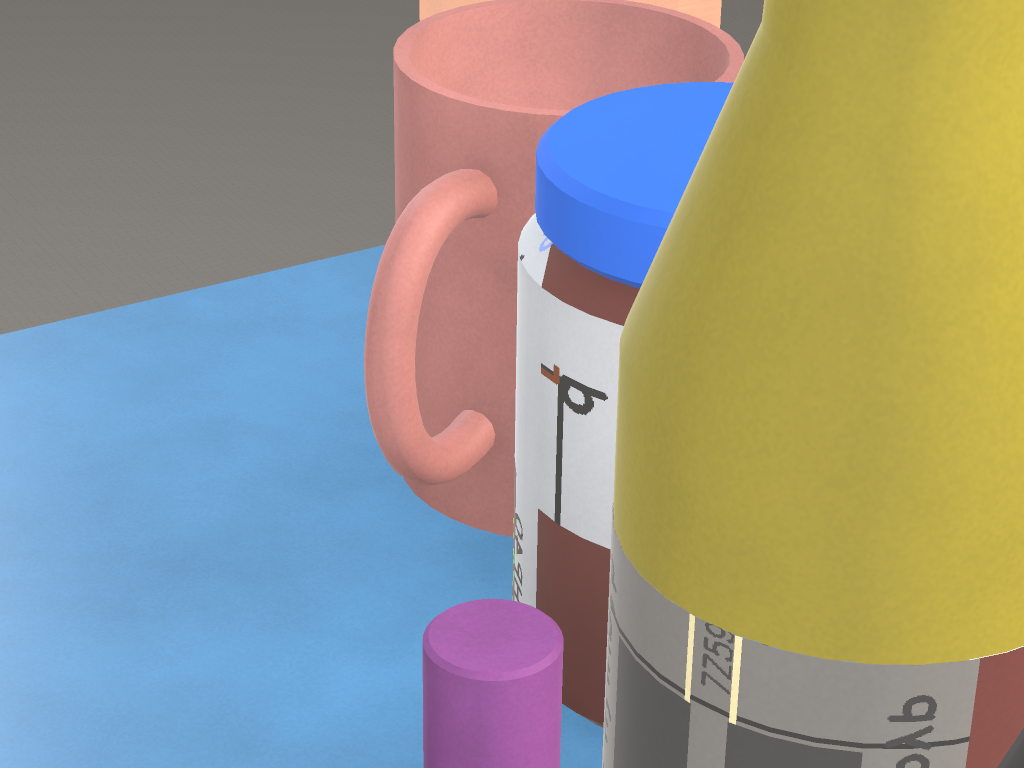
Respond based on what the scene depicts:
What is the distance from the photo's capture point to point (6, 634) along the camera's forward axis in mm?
448

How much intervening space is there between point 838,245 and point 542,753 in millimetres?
174

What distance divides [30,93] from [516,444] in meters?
2.900

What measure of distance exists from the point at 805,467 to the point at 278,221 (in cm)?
261.0

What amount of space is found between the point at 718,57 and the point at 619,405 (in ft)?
0.757

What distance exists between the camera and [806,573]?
0.241 m

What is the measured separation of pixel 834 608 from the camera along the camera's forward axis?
0.795ft

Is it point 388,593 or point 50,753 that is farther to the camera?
point 388,593

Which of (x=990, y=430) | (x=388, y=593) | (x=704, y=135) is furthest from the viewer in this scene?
(x=388, y=593)

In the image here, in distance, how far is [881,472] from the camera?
0.234m

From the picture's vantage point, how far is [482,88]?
50.2 centimetres

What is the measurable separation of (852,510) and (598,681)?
0.591 feet

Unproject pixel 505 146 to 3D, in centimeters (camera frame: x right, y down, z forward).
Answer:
(-0.1, -4.7, 44.1)

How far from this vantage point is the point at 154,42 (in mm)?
3398

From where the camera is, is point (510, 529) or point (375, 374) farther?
point (510, 529)

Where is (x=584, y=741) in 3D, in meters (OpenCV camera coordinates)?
(0.014, 0.067, 0.420)

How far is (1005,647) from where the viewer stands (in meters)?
0.247

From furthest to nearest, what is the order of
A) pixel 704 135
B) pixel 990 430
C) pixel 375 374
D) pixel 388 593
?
pixel 388 593
pixel 375 374
pixel 704 135
pixel 990 430

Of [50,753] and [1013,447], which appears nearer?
[1013,447]

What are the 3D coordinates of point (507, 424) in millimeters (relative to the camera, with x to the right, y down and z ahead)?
(-1, 9, 470)

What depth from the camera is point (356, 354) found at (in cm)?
55.7

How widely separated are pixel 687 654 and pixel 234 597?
0.220m

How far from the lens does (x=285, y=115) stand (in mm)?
3138
